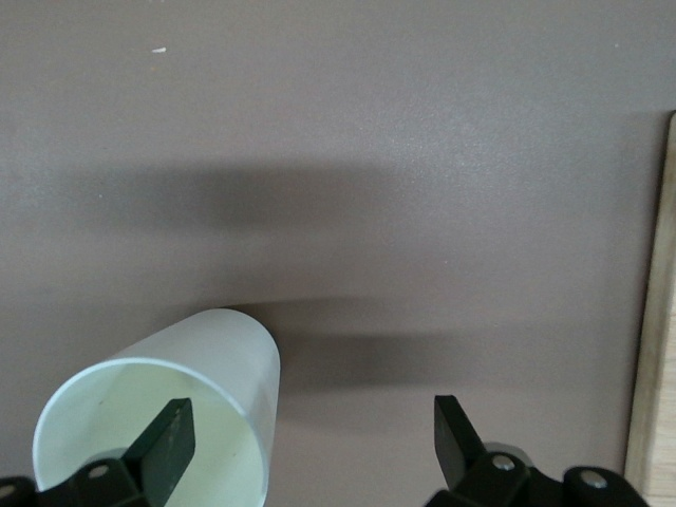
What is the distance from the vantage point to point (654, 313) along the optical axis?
0.189 m

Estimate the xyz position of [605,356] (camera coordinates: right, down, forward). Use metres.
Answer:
(0.132, 0.050, 0.201)

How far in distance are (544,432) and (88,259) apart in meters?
0.247

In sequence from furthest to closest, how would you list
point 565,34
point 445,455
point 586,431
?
point 586,431, point 565,34, point 445,455

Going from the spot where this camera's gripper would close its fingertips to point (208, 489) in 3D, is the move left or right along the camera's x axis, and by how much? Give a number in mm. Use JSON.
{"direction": "left", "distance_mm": 42}

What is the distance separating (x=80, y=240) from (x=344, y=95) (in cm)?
14.6

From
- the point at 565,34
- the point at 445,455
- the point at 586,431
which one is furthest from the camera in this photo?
the point at 586,431

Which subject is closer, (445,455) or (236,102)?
(445,455)

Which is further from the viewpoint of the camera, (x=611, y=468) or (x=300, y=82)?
(x=611, y=468)

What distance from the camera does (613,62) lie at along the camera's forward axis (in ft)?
0.582

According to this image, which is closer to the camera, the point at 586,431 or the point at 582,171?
the point at 582,171

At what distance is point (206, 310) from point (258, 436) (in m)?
0.092

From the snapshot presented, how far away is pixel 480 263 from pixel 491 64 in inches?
3.52

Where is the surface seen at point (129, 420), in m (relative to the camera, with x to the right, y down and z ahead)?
(-0.091, 0.071, 0.174)

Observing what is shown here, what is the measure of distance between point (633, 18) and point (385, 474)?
245 millimetres

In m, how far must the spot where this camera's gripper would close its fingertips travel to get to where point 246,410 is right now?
0.042

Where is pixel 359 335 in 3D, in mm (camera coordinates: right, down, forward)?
(9, 40, 203)

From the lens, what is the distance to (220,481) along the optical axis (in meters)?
0.165

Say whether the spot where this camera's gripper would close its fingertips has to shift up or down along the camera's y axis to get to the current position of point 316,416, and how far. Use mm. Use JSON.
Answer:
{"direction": "down", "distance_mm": 24}

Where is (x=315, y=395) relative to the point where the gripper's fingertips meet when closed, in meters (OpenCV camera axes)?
(-0.002, 0.012, 0.046)

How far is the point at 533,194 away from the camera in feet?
0.619

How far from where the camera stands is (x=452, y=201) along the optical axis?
0.190 metres

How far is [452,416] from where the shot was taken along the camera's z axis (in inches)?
5.09

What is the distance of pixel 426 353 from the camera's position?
20.4cm

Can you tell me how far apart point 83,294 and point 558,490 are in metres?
0.214

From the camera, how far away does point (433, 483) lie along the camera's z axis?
217mm

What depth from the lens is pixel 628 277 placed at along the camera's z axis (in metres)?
0.194
